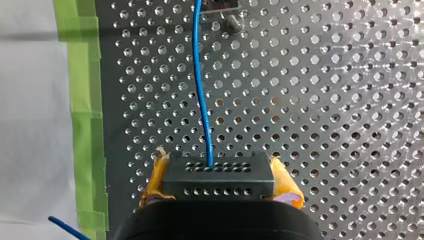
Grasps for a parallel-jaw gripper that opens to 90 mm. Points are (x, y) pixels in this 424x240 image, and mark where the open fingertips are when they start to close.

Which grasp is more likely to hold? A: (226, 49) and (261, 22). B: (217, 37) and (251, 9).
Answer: B

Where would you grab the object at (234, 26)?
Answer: [[221, 32], [245, 12]]

